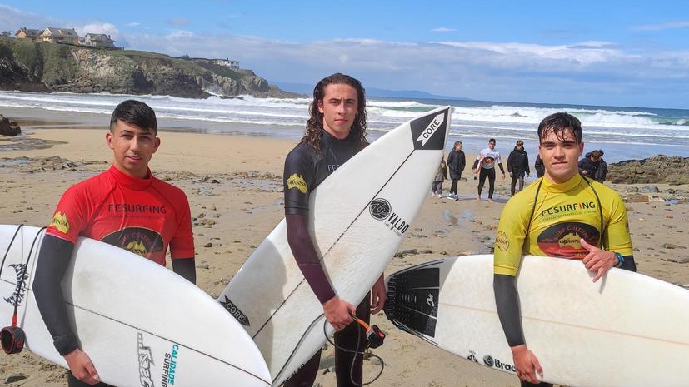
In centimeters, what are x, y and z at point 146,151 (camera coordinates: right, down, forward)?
(-74, -15, 242)

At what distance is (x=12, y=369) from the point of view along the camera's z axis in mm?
4060

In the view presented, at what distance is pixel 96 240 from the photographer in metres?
2.36

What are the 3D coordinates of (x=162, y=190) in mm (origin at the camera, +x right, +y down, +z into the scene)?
(-709, -11, 2489)

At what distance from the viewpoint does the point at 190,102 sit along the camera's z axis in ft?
198

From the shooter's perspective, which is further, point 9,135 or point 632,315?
point 9,135

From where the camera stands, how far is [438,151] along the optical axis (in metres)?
3.26

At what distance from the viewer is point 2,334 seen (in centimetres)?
251

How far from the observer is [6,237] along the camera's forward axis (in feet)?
9.21

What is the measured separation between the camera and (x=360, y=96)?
2.86m

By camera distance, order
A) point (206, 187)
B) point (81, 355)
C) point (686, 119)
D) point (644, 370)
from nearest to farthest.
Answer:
point (81, 355) < point (644, 370) < point (206, 187) < point (686, 119)

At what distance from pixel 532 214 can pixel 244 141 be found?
20104mm

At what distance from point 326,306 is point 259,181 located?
11029 millimetres

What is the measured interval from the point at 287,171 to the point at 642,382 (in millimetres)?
1802

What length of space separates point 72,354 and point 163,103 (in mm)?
54741

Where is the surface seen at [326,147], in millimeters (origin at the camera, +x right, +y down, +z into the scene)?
(-80, -204, 2838)

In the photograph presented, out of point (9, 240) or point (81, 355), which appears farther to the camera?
point (9, 240)

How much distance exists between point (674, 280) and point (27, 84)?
7548 cm

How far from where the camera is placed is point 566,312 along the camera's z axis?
8.96ft

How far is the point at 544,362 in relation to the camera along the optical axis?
8.78ft

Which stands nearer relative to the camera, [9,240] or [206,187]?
[9,240]

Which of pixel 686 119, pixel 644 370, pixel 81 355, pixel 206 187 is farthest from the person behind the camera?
pixel 686 119

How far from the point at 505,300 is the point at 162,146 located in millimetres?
16916
